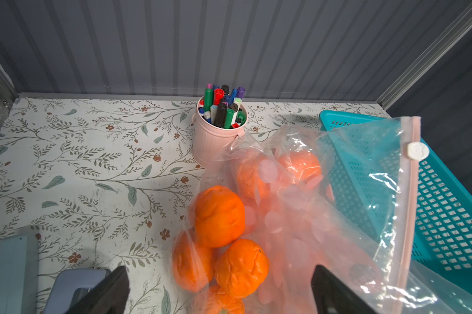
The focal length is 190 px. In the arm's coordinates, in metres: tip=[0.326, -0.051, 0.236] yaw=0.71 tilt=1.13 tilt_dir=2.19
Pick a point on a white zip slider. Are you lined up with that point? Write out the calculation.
White zip slider: at (417, 151)
Where the gripper would land, going straight down: (190, 305)
Offset right in the image ≈ 0.175 m
Offset up in the image ≈ 0.093 m
Image right, in the arm's axes = (cos(yaw), sin(yaw)) = (cos(0.71), sin(0.71)) = (0.758, 0.652)
Image up, in the arm's axes = (-sin(yaw), cos(yaw)) = (-0.652, 0.758)
Move = offset right · image right + offset up · image up = 0.175 · (0.758, 0.652) + 0.093 · (-0.652, 0.758) = (0.072, 0.185) m
New position = tip + move = (0.326, -0.051) + (0.072, 0.185) = (0.398, 0.134) m
Length of the move = √(0.072² + 0.185²) = 0.199 m
Lined up (within 0.02 m)? 0.199 ≥ 0.02, so no
